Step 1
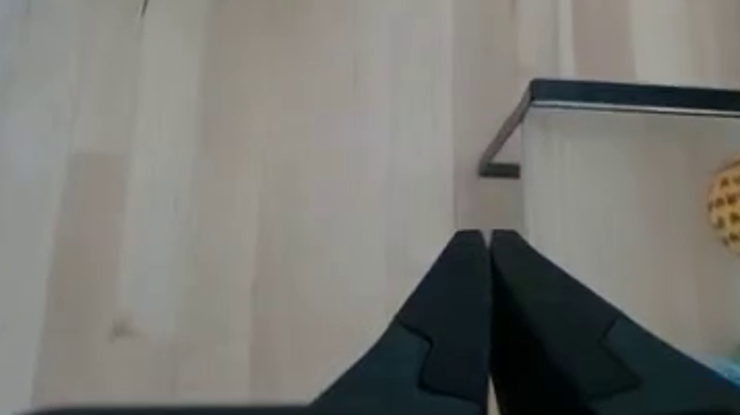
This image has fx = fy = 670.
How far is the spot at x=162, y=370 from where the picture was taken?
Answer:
From the viewpoint of this photo, the spot at x=162, y=370 is 469 mm away.
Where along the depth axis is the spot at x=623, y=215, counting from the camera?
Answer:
Relative to the camera, the spot at x=623, y=215 sits at a depth of 333 mm.
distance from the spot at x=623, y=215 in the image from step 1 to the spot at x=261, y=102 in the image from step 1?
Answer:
The real-world distance between the spot at x=623, y=215 in the image from step 1 and the spot at x=261, y=102 in the image from step 1 is approximately 281 mm.
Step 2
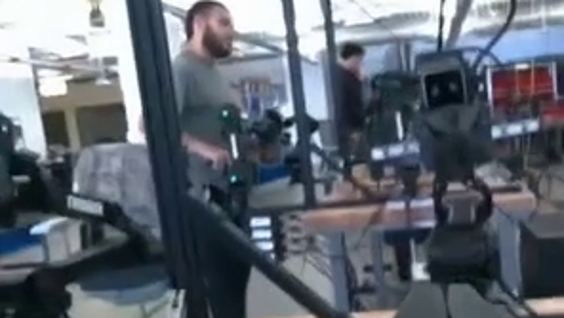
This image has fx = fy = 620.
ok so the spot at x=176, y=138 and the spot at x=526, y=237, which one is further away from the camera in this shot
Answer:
Comparing the spot at x=176, y=138 with the spot at x=526, y=237, the object at greater depth is the spot at x=526, y=237.
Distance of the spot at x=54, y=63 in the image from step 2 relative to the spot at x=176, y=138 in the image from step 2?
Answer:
The spot at x=54, y=63 in the image from step 2 lies at a distance from the spot at x=176, y=138 in the image from step 2 of about 4800 mm.
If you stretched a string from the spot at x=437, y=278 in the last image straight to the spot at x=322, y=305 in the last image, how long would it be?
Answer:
Going straight from the spot at x=437, y=278 in the last image to the spot at x=322, y=305 in the last image covers 156 mm.
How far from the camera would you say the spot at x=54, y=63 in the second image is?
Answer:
The spot at x=54, y=63 in the second image sits 5295 mm from the camera.
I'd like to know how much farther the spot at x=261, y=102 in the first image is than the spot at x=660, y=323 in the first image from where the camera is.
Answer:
The spot at x=261, y=102 in the first image is more remote from the camera than the spot at x=660, y=323 in the first image by 177 mm.
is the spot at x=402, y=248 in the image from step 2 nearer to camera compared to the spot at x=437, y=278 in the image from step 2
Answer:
No
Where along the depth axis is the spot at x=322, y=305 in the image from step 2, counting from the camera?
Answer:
The camera sees the spot at x=322, y=305 in the image from step 2 at a depth of 800 mm.
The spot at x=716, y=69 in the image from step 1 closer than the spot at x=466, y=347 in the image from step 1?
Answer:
No
